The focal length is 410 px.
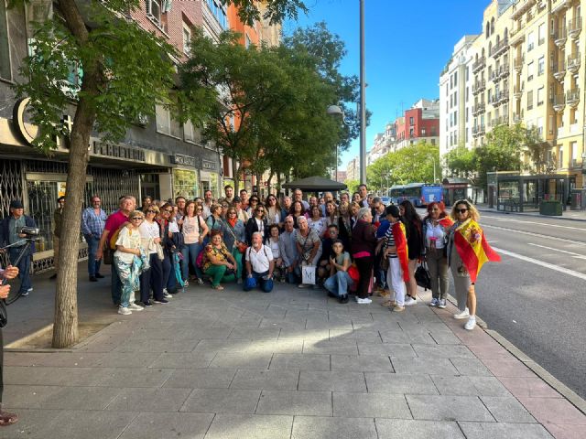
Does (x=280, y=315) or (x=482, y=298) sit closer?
(x=280, y=315)

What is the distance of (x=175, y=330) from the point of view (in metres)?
5.47

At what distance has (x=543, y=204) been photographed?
90.7 ft

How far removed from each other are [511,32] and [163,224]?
54288 millimetres

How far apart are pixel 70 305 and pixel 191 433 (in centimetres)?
270

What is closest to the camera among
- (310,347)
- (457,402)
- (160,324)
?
(457,402)

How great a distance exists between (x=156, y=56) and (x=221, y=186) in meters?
21.0

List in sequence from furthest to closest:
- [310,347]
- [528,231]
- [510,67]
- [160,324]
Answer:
[510,67] → [528,231] → [160,324] → [310,347]

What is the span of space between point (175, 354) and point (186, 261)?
11.8 ft

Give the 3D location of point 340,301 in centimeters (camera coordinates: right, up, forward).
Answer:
(78, -136, 681)

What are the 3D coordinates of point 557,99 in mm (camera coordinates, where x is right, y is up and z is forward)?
(25301, 11532, 39375)

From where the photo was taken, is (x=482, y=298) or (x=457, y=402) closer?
(x=457, y=402)

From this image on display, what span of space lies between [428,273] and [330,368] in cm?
304

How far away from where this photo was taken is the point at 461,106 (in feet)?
223

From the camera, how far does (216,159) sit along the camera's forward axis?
78.8ft

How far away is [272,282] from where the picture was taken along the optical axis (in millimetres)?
7695

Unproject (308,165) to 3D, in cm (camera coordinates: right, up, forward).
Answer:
(89, 315, 2419)

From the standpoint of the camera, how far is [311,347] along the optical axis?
189 inches

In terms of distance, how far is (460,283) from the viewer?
5.68 meters

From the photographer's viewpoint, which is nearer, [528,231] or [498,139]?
[528,231]

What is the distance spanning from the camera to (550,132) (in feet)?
133

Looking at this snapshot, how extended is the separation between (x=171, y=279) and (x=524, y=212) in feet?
100

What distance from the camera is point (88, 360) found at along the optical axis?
446 centimetres
